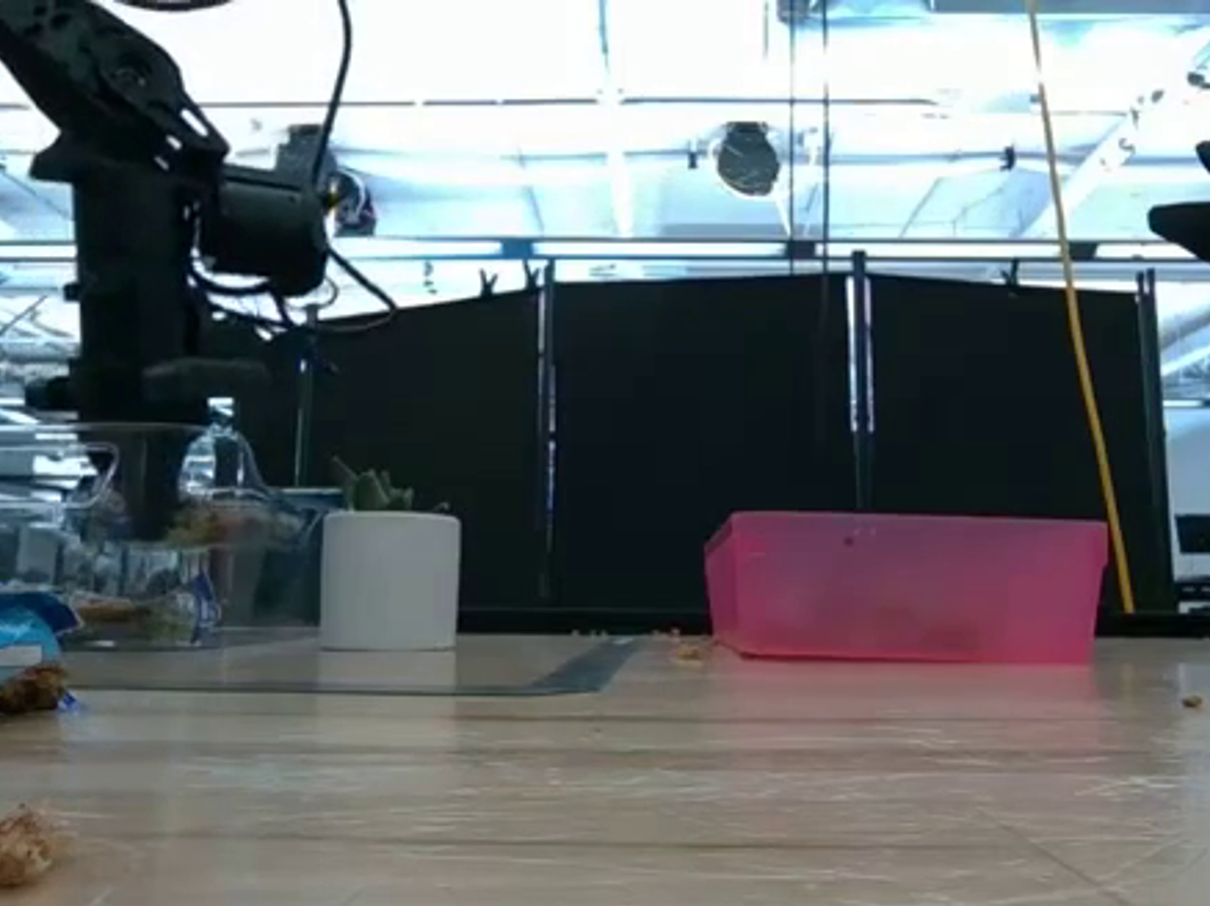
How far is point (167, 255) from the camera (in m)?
0.504
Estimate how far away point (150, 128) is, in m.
0.502
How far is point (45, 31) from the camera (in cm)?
47.2
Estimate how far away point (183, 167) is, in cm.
52.9
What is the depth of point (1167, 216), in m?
0.393
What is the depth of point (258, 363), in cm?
47.8
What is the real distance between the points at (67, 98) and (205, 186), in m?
0.077
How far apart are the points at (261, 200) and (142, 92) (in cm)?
7.7
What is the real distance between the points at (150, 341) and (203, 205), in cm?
9.3
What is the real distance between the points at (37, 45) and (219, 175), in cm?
10.0
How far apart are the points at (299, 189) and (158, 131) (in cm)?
8.1
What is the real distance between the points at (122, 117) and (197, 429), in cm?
17.2
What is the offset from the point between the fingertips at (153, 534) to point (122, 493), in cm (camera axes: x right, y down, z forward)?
-1.2, -2.4, -1.0
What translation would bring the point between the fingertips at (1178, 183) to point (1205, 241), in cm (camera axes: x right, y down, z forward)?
2.0, 2.1, 1.3
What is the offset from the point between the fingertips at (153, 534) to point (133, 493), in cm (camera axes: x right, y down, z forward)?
0.0, -2.4, -2.0
